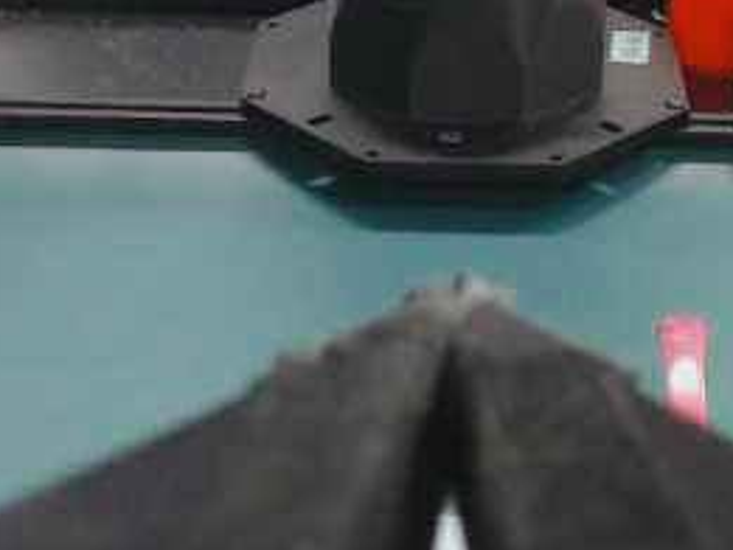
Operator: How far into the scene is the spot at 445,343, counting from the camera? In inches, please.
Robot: About 4.1 in.
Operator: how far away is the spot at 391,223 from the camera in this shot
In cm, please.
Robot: The camera is 71.4 cm from the spot at 391,223.
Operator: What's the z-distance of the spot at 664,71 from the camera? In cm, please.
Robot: The camera is 80.6 cm from the spot at 664,71.
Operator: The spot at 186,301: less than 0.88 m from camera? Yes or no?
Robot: yes
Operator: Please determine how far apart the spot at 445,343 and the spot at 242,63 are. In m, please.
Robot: Around 0.735 m, point to point.
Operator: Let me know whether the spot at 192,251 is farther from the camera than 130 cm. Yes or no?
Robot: no
